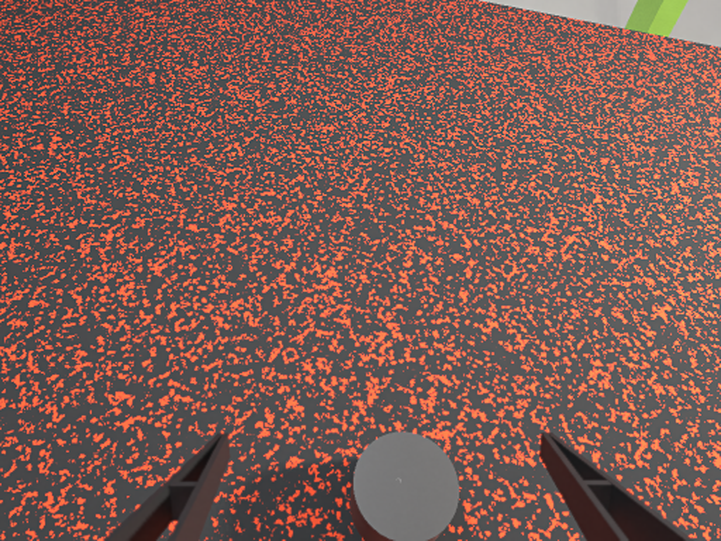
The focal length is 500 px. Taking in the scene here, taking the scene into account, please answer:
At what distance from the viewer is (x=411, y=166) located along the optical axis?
1.250 feet

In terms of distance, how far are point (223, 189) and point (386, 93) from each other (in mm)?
183

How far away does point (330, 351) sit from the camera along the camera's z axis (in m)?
0.274

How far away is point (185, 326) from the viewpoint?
278 millimetres

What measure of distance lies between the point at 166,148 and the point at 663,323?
361 mm

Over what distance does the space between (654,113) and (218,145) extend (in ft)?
1.269

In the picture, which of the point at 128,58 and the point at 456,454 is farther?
the point at 128,58

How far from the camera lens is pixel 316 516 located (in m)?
0.220

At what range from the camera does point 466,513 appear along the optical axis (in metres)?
0.225

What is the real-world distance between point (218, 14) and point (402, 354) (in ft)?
1.424

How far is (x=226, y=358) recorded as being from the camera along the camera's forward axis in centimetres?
26.7

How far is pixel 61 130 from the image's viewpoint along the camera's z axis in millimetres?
381

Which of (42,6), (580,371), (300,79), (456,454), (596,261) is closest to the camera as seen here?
(456,454)

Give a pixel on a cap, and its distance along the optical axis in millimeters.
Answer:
[403,489], 202 millimeters

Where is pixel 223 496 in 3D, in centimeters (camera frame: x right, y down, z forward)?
(-6.2, 10.2, 22.3)

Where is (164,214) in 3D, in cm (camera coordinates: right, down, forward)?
(-13.1, -3.7, 33.1)

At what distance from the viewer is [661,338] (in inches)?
11.57

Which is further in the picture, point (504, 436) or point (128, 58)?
point (128, 58)
